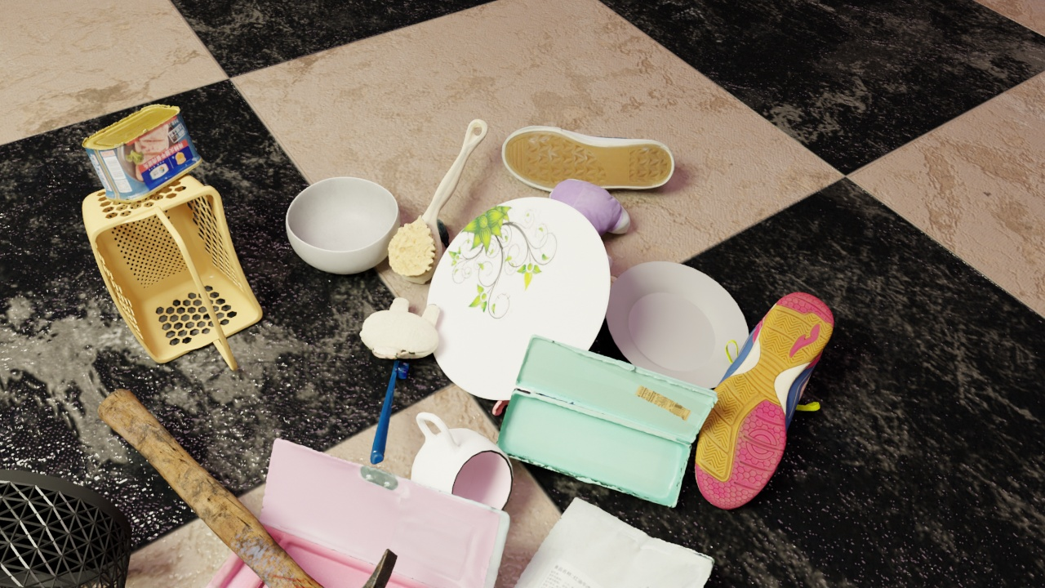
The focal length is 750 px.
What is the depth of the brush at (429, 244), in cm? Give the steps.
Edges: (478, 119), (402, 277)
Real size across the view ~ 22.1 cm
Size in pixels = sqrt((478 - 402)**2 + (277 - 119)**2) = 175 px
Depth = focal length * real size / size in pixels = 750 * 22.1 / 175 = 94.7 cm
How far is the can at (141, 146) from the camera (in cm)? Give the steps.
Edges: (97, 175), (187, 130)
Real size across the view ~ 10.0 cm
Size in pixels = sqrt((187 - 97)**2 + (175 - 130)**2) = 101 px
Depth = focal length * real size / size in pixels = 750 * 10.0 / 101 = 74.3 cm
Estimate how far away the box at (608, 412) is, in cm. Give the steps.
Edges: (511, 393), (690, 451)
Real size across the view ~ 18.3 cm
Size in pixels = sqrt((690 - 511)**2 + (451 - 393)**2) = 188 px
Depth = focal length * real size / size in pixels = 750 * 18.3 / 188 = 73.0 cm
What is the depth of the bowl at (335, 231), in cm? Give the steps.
Edges: (285, 223), (399, 223)
Real size across the view ~ 14.0 cm
Size in pixels = 399 - 285 = 114 px
Depth = focal length * real size / size in pixels = 750 * 14.0 / 114 = 92.1 cm
